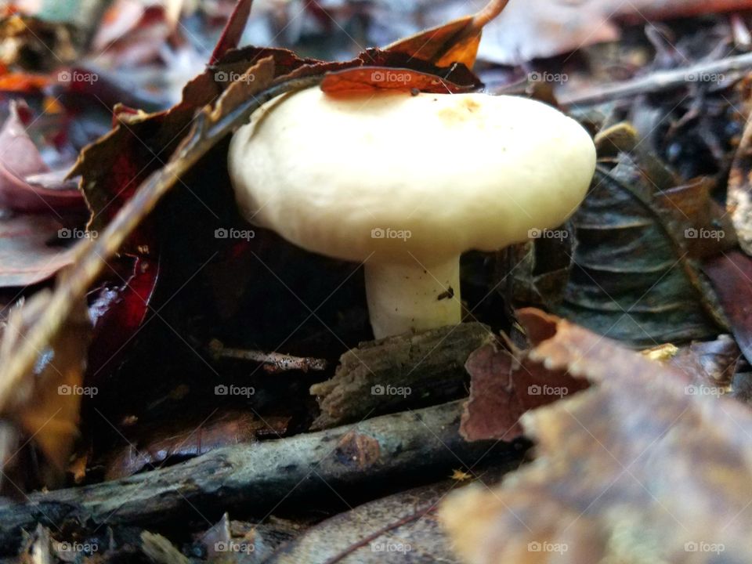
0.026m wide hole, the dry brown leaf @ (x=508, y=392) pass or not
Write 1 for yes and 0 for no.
1
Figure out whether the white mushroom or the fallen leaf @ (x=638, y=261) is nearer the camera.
The white mushroom.
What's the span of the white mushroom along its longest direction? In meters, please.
0.042m.
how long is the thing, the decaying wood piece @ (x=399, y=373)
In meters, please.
0.025m.
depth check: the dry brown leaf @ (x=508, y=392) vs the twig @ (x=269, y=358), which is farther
The twig.
